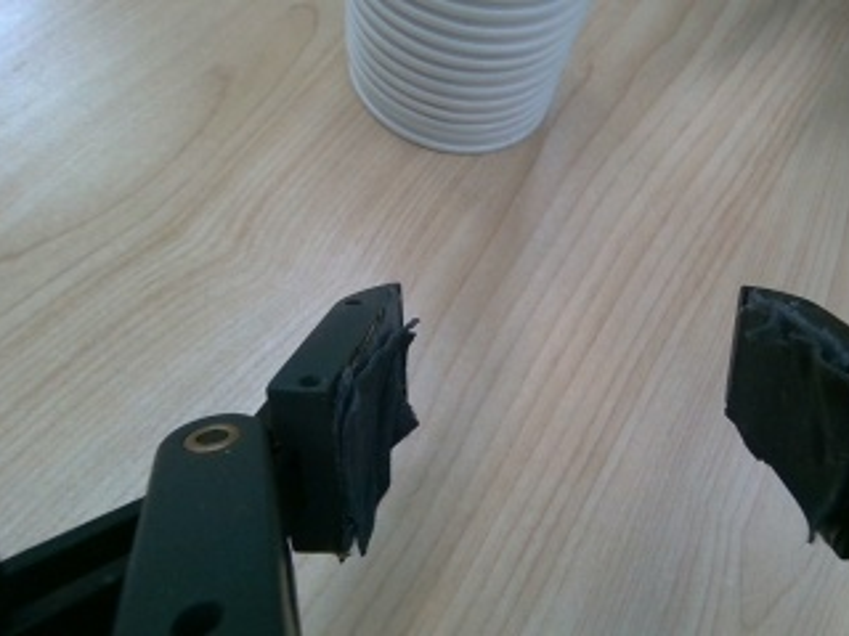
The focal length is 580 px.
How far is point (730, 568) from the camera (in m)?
0.159
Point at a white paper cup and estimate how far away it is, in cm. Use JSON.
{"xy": [455, 59], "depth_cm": 15.7}
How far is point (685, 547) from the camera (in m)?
0.159
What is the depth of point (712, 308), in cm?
19.0
